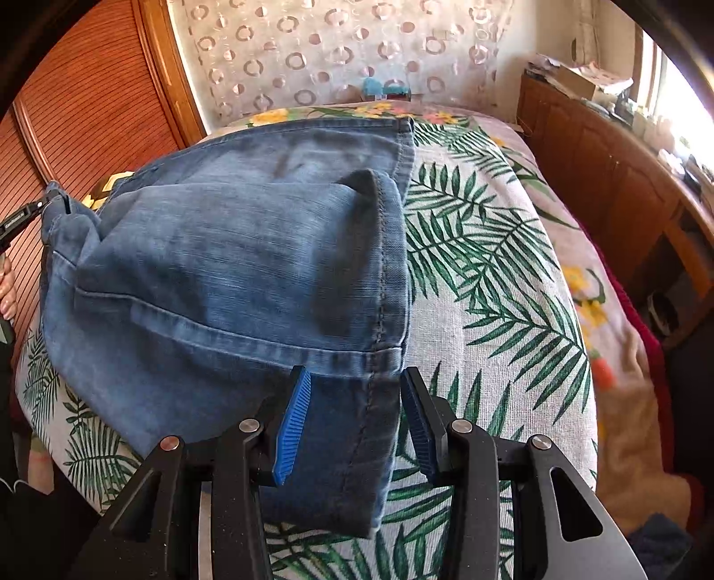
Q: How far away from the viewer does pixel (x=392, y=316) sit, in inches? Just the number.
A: 5.2
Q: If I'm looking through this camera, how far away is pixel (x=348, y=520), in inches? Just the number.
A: 3.8
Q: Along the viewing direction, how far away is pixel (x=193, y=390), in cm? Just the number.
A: 12.9
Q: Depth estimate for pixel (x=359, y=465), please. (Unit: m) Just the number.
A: 0.107
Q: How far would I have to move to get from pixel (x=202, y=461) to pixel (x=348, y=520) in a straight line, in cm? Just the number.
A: 7.2
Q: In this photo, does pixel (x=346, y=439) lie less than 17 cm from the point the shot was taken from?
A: yes
